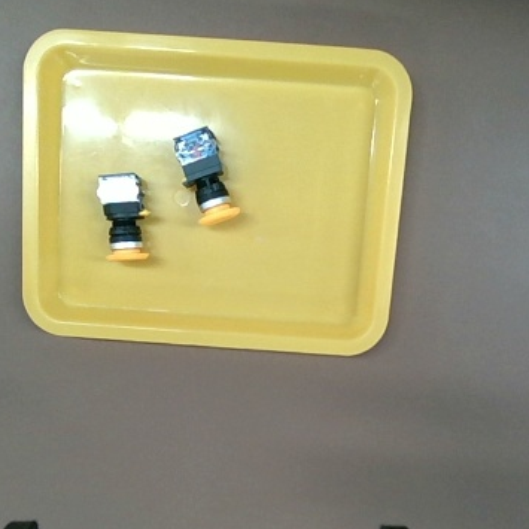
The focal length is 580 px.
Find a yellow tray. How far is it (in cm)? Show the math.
Position in the image: (306, 121)
Endpoints: (24, 180), (400, 205)
Apparent size = sqrt((400 - 24)**2 + (205 - 180)**2) = 377 px
Real size ~ 33.5 cm
Distance from the camera = focal length * real size / apparent size = 580 * 33.5 / 377 = 51.5 cm
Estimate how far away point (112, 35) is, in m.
0.488
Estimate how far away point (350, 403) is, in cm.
56.1
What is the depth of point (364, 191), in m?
0.530
